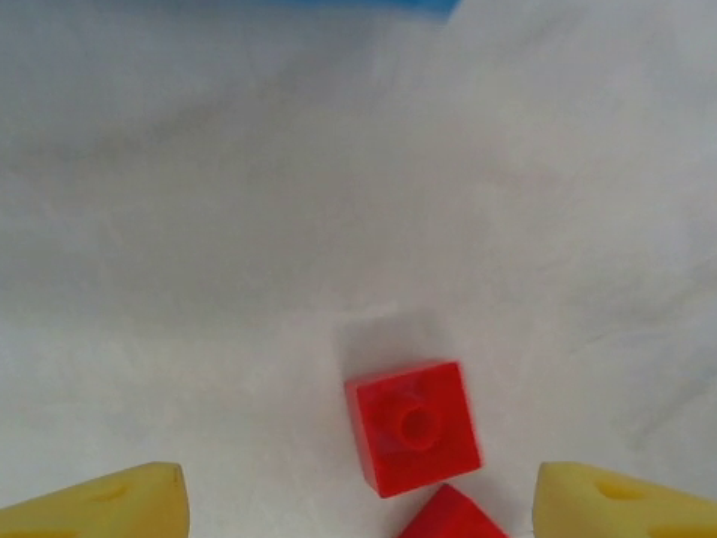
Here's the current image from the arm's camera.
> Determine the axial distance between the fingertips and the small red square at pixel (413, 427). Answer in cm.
6.4 cm
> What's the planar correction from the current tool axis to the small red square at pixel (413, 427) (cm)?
1.6 cm to the right, 4.2 cm down
